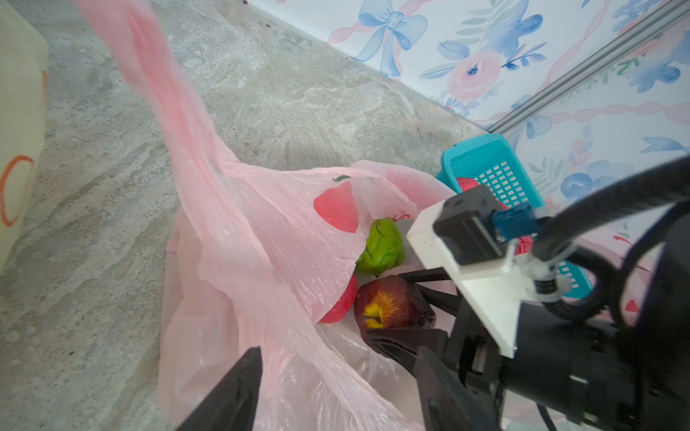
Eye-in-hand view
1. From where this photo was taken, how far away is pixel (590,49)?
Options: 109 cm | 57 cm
57 cm
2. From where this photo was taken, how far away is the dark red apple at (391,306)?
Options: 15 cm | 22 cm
22 cm
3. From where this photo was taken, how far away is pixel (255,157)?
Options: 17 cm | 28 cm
28 cm
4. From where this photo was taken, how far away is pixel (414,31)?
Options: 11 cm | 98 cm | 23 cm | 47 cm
47 cm
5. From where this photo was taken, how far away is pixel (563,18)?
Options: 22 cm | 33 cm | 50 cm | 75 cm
50 cm
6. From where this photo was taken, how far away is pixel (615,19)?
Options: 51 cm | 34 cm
51 cm
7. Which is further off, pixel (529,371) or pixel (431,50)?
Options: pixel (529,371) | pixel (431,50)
pixel (431,50)
